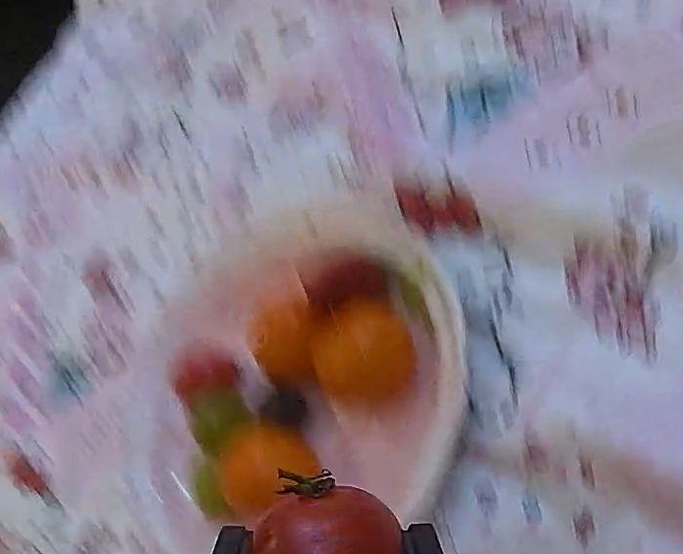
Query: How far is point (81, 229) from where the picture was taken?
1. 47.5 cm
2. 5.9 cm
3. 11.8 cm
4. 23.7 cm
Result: 1.
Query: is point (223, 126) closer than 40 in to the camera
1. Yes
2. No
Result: 1.
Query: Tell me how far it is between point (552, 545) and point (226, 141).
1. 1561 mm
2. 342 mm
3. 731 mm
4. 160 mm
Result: 2.
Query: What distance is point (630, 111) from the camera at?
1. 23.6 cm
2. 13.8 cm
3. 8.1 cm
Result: 1.
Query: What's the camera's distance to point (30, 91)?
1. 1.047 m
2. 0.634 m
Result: 2.
